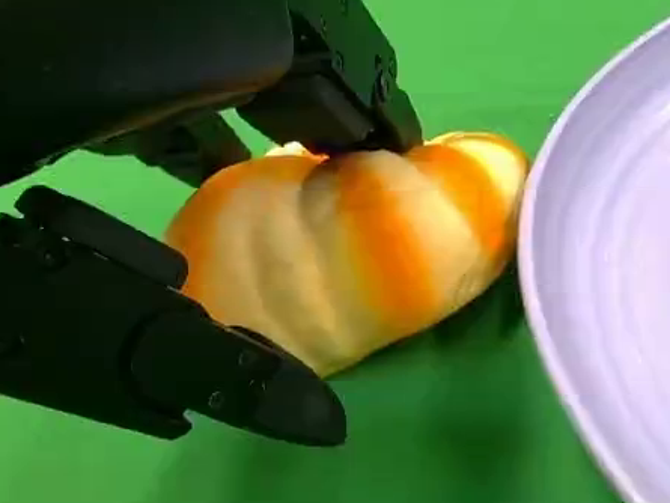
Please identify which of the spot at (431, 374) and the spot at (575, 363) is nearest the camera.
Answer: The spot at (575, 363), it seems.
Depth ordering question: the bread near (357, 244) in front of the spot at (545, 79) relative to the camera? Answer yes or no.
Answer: Yes
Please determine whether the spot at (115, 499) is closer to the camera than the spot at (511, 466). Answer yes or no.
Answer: No
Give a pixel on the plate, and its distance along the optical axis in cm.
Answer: (628, 329), 12.4 centimeters
